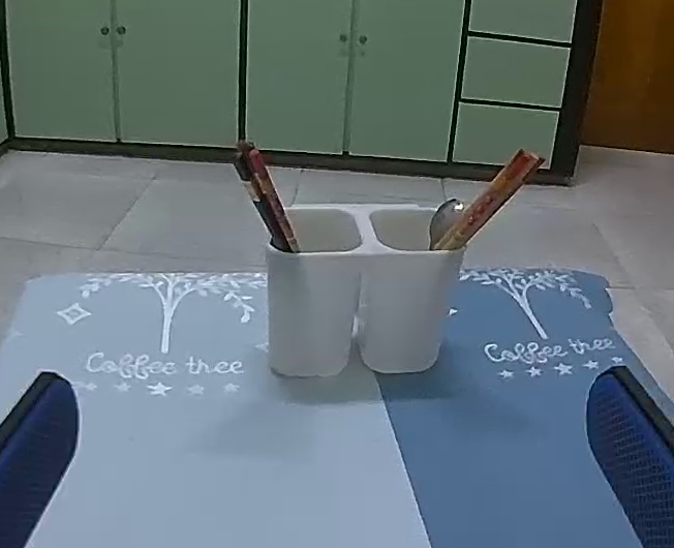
Are the camera and the surface at [250, 365] separated by more than 0.8 m?
no
The surface at [315, 103] and the surface at [238, 365]: which one is nearer to the camera? Answer in a sentence.
Between the surface at [315, 103] and the surface at [238, 365], the one that comes first in depth is the surface at [238, 365].
How far is the surface at [307, 170] from me, looking through this camera? (Unit: m) Answer in a sentence.
Looking through the camera, the surface at [307, 170] is about 2.19 m away.
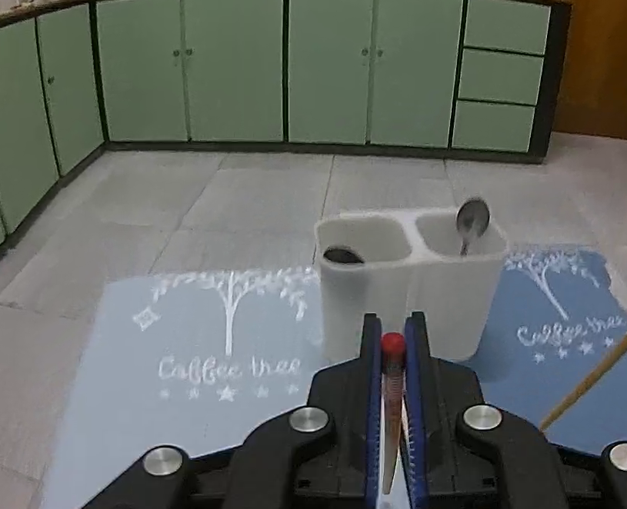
Are the camera and the surface at [436, 183] separated by more than 1.1 m?
yes
How far is the surface at [275, 407] from me, looking through this camera? (Unit: m) Answer in a sentence.
Looking through the camera, the surface at [275, 407] is about 0.38 m away.
